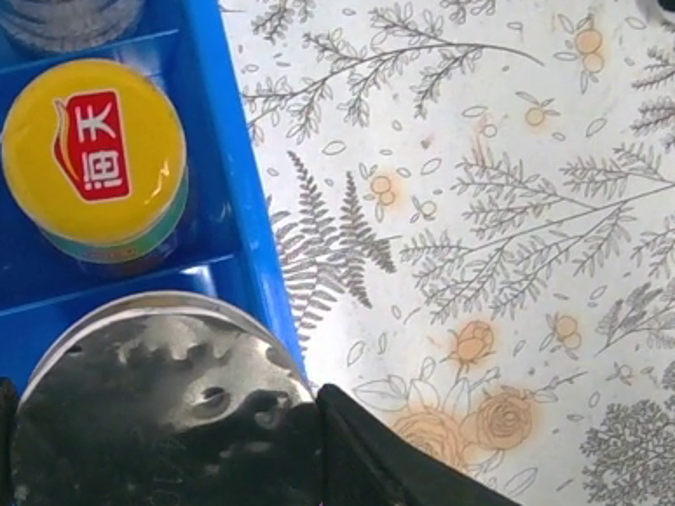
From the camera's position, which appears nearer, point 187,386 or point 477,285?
point 187,386

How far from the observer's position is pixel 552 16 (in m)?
0.371

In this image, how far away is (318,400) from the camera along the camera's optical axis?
0.134 metres

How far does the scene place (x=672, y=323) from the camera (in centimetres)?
38.6

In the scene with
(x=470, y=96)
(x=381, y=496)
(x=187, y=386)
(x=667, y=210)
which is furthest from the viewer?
(x=667, y=210)

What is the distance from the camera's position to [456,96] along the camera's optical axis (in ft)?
1.176

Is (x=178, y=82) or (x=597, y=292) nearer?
(x=178, y=82)

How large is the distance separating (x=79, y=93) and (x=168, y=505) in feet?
0.242

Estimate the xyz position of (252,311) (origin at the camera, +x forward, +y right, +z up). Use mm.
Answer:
(254, -29, -20)

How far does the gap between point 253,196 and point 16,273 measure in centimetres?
12.1

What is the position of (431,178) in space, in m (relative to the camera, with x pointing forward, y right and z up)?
(0.355, 0.040, 0.033)

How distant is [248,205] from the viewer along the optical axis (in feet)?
0.808

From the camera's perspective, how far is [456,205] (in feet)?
1.174

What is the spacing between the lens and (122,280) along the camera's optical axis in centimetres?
26.2

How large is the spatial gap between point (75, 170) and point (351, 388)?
236 millimetres

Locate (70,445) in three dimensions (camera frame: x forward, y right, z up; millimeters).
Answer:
(121, -45, -33)

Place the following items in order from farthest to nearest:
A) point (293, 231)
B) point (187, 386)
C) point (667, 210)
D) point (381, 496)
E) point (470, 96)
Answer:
1. point (667, 210)
2. point (470, 96)
3. point (293, 231)
4. point (187, 386)
5. point (381, 496)

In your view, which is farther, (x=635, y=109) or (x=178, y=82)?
(x=635, y=109)

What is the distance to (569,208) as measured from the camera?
372 millimetres

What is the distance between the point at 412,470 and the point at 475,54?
290mm

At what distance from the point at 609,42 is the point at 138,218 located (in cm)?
30.5

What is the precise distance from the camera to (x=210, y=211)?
26.8 cm

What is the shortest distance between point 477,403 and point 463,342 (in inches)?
1.15
